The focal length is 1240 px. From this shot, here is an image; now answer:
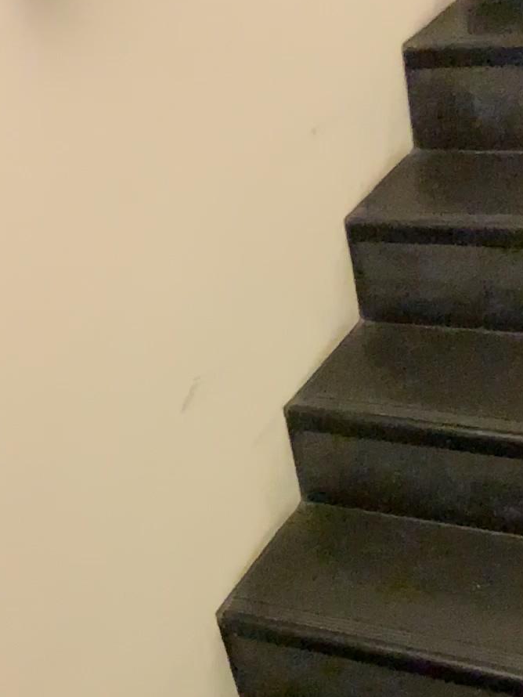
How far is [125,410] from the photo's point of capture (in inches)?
57.9

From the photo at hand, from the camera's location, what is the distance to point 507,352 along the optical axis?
1821mm

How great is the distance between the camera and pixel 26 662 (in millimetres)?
1343

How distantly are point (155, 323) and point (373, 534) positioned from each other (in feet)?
1.57

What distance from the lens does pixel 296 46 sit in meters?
1.74

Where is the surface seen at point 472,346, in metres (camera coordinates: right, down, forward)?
(0.31, 0.00, 1.86)

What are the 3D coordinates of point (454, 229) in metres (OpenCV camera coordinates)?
(0.29, -0.18, 1.86)

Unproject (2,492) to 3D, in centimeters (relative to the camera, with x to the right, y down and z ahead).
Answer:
(-27, 15, 129)

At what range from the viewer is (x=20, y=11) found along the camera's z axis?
1.26 metres

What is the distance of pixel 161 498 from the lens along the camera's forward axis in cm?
155

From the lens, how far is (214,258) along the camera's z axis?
161 cm

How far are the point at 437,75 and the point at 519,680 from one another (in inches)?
38.9

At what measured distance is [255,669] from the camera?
1.68m

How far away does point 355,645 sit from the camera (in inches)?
62.5
